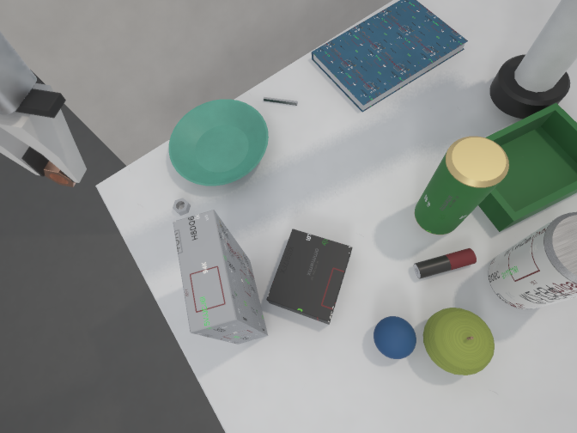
* **measured depth of the box at x=217, y=281 (inches):** 10.9
* **more remote of the surface at x=22, y=268 and the tray at x=543, y=166:** surface at x=22, y=268
* **distance from camera to the surface at x=39, y=133 (inches):** 7.6
* **distance from camera to the ball at x=394, y=338 (inches):** 14.3
* **distance camera to the book at x=387, y=51 (inches):** 21.1
* **camera-to-surface at x=194, y=270 distance (inches):** 11.1
* **closer to camera (the surface at x=167, y=201 vs the surface at x=478, y=356):** surface at x=478, y=356
